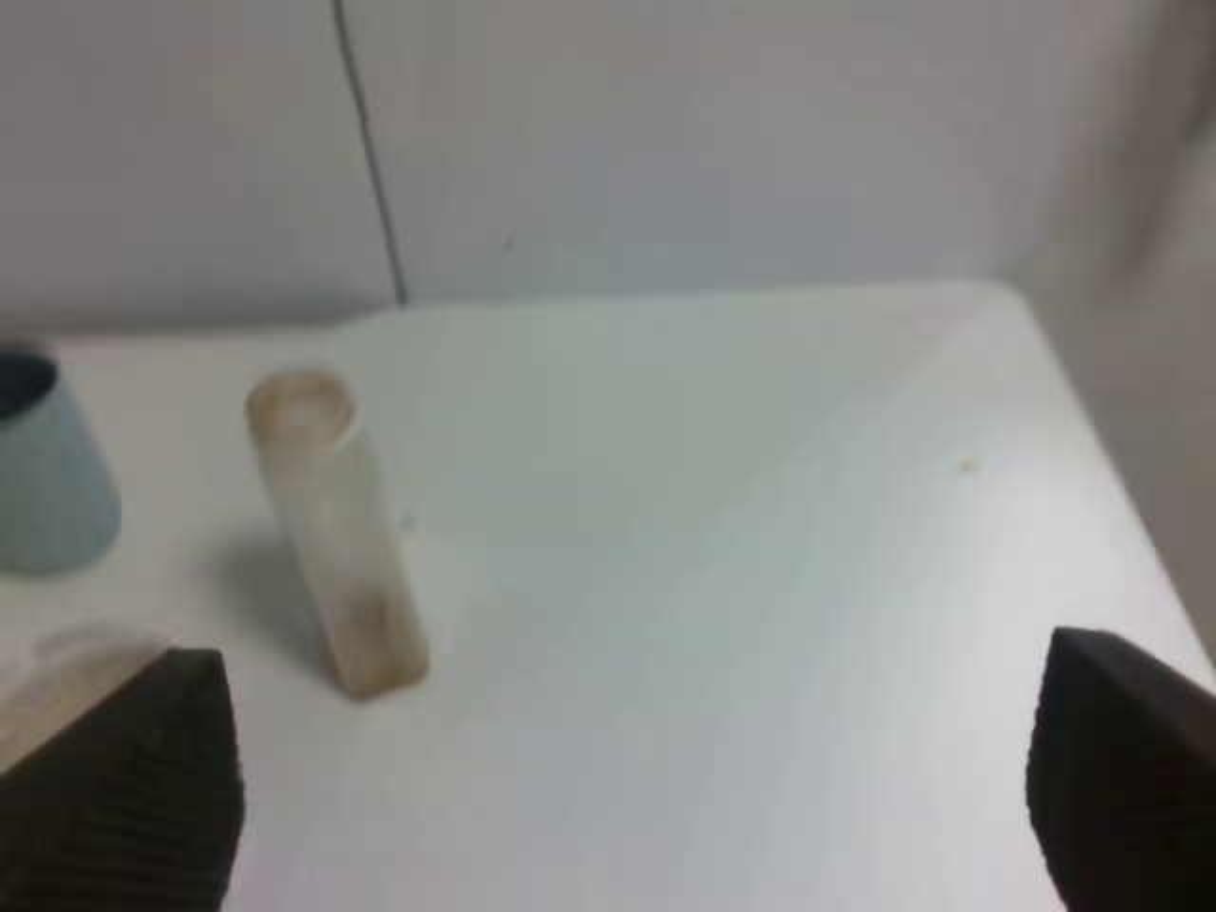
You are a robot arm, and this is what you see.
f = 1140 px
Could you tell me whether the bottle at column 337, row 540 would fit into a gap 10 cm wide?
yes

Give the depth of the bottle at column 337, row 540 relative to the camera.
About 17.3 in.

